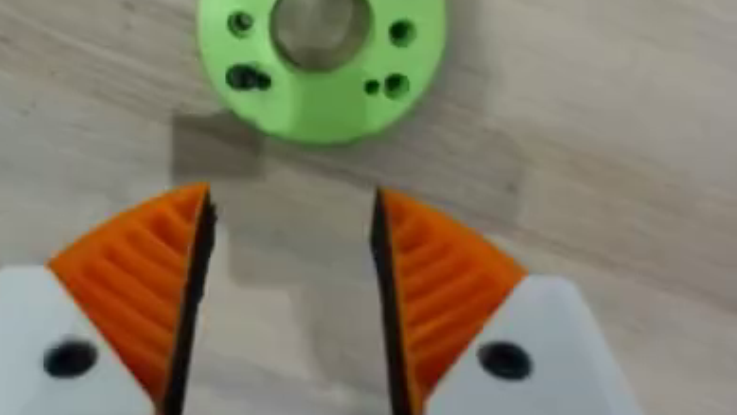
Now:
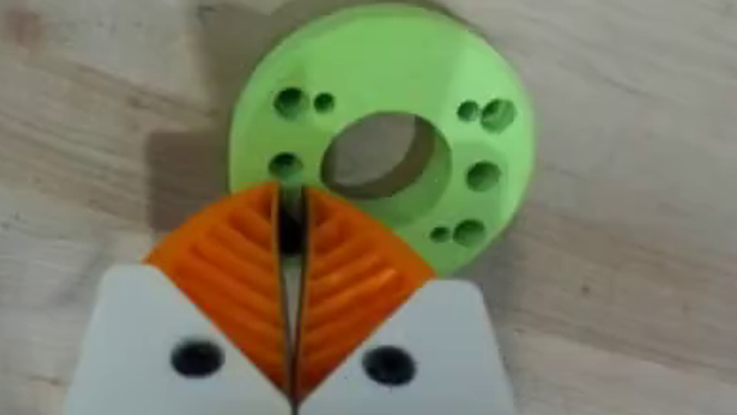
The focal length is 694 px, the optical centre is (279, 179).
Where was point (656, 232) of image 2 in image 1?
[567, 129]
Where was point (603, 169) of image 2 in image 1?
[512, 69]
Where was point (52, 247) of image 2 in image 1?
[61, 132]
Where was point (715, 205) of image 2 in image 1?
[615, 105]
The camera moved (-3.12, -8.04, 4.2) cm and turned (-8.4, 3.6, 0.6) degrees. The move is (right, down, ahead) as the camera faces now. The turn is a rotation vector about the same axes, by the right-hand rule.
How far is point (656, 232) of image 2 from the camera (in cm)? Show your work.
Match in image 1: (567, 129)
Lens distortion: small
With the camera's turn undone = (567, 129) rotated by (8.4, -3.6, -0.6) degrees = (522, 24)
Parallax in y = 24 − 232 = -208 px
Pixels from centre = 24 − 179 = -155 px
Depth = (focal length × move down − pixels from centre × move ahead) / parallax = (694 × (-8.04) − (-155) × 4.2) / (-208) = (-5579.76 − (-651)) / (-208) = -4928.76 / (-208) = 23.7 cm
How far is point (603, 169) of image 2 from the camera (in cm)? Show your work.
Match in image 1: (512, 69)
Lens distortion: small
With the camera's turn undone = (512, 69) rotated by (8.4, -3.6, -0.6) degrees = (470, -38)
Parallax in y = -38 − 169 = -207 px
Pixels from centre = -38 − 179 = -217 px
Depth = (focal length × move down − pixels from centre × move ahead) / parallax = (694 × (-8.04) − (-217) × 4.2) / (-207) = (-5579.76 − (-911.4)) / (-207) = -4668.36 / (-207) = 22.6 cm
